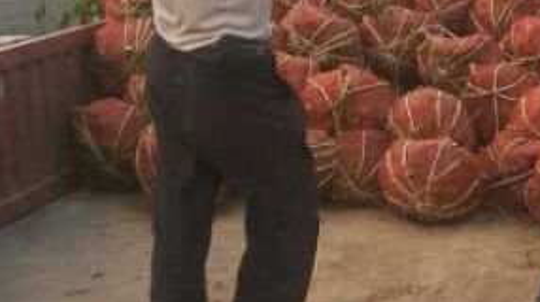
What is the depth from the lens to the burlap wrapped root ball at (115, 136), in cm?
500.0
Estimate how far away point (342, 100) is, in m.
5.06
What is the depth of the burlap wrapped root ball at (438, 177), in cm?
469.5
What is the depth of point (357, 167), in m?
4.90
